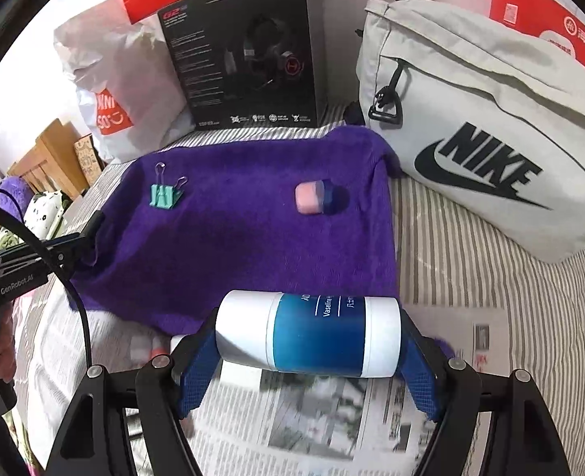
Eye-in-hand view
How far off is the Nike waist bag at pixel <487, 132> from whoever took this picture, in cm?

14.7 cm

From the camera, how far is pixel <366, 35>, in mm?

184 mm

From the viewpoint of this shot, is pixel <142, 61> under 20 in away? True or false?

true

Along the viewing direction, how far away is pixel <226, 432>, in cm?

13.8 cm

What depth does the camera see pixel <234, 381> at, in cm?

14.1 cm

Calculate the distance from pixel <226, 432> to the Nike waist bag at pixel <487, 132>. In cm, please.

31.4 cm

